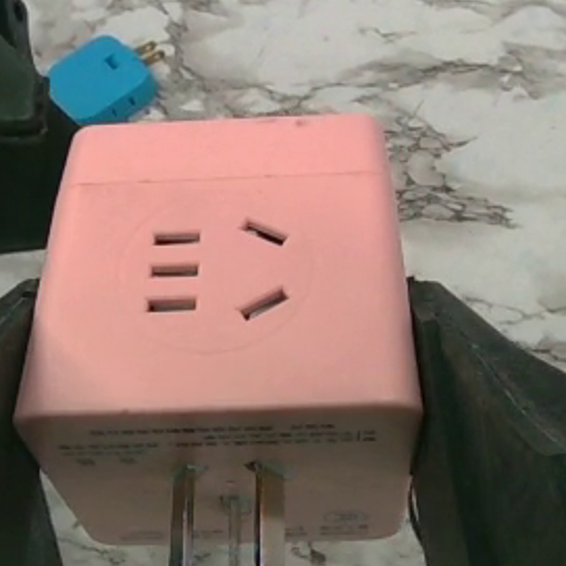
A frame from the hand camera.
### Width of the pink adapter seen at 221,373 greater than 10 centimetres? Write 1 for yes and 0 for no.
0

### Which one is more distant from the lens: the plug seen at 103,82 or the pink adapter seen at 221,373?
the plug

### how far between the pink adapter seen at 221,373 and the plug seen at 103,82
0.399 metres

